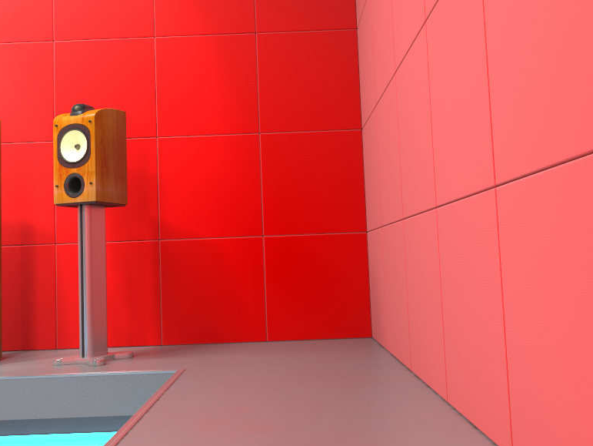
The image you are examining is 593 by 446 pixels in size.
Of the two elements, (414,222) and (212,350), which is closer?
(414,222)

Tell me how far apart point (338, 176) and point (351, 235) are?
0.29 metres

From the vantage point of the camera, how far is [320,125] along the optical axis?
3311mm

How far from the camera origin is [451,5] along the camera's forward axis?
1.55 m

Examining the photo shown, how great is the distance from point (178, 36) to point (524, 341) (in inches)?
103

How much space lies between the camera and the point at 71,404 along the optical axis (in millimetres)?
2440

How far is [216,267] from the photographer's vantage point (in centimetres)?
326

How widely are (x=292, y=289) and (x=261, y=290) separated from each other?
151mm

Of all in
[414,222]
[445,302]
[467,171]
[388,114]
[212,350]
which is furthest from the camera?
[212,350]

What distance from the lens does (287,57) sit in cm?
333

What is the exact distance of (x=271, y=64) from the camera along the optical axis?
332 centimetres

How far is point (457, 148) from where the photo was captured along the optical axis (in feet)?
5.09

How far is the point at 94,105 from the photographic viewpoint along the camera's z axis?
330cm

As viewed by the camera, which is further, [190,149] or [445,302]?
[190,149]

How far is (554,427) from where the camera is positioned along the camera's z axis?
1061 mm

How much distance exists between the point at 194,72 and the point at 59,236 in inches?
40.3

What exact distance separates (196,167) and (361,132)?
0.82 metres

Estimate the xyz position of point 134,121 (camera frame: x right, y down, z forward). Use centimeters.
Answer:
(-79, -50, 330)

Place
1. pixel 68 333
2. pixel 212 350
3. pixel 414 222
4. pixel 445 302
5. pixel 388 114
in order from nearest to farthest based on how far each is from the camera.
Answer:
1. pixel 445 302
2. pixel 414 222
3. pixel 388 114
4. pixel 212 350
5. pixel 68 333

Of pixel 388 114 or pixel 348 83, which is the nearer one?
pixel 388 114

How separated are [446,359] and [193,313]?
1.73m

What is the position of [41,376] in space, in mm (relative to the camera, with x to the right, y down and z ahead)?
(-917, 549, 2442)

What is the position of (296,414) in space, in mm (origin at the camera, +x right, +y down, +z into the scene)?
(0, 471, 1700)
